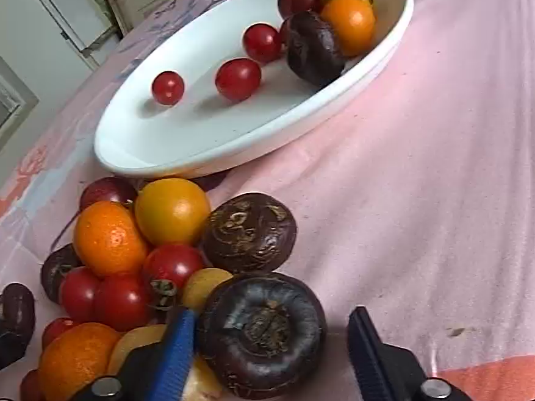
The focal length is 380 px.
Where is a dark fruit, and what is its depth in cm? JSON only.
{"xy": [262, 324], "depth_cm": 11.6}
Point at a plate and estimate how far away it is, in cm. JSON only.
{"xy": [204, 134], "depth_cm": 24.2}
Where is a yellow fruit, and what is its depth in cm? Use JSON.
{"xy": [171, 206], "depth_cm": 17.4}
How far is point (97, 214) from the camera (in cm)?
17.8
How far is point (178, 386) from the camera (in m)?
0.095
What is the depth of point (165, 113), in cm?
29.6
